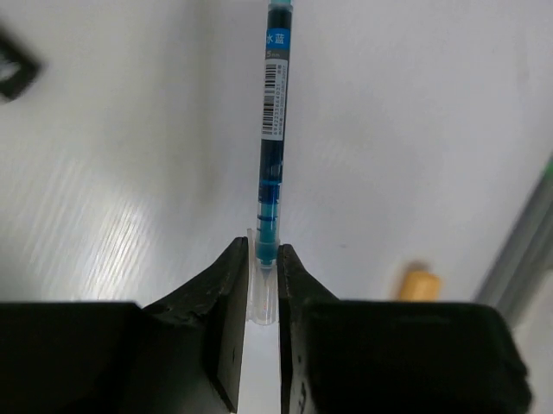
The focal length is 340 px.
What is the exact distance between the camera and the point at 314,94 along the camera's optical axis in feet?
0.670

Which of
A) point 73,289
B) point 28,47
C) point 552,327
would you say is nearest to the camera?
point 28,47

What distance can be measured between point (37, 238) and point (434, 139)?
0.828 feet

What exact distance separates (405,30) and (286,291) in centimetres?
19.8

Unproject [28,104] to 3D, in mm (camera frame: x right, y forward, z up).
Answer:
(-122, 165, 52)

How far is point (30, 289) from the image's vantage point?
18.4cm

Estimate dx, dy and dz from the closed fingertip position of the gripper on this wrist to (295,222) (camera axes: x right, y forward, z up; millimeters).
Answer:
(19, 70, 8)

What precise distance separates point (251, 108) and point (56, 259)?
137 mm

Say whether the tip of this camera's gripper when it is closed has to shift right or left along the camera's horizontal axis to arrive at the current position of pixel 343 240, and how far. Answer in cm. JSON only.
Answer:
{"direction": "right", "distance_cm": 5.2}

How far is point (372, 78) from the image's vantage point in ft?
0.697

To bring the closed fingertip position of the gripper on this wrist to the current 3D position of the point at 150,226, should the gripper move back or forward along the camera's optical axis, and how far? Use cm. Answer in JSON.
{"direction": "forward", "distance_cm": 4.5}

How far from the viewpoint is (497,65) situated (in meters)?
0.236

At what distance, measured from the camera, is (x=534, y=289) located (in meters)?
0.298

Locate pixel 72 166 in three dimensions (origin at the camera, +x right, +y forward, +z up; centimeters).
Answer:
(-10.7, 17.6, 2.3)

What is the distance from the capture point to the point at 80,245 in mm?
186

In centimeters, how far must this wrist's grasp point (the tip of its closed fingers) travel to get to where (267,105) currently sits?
6.0

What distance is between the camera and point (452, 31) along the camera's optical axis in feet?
0.724

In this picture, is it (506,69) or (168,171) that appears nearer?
(168,171)

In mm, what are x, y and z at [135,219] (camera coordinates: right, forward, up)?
(-80, 191, -5)

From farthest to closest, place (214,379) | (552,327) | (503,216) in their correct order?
(552,327) → (503,216) → (214,379)

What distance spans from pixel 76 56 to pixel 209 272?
0.138 m

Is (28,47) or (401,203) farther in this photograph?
(401,203)

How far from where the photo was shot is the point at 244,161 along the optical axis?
0.202 metres

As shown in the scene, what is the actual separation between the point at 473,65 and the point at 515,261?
0.171m

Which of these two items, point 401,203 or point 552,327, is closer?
point 401,203

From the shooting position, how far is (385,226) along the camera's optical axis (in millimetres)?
240

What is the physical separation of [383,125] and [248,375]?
7.64 inches
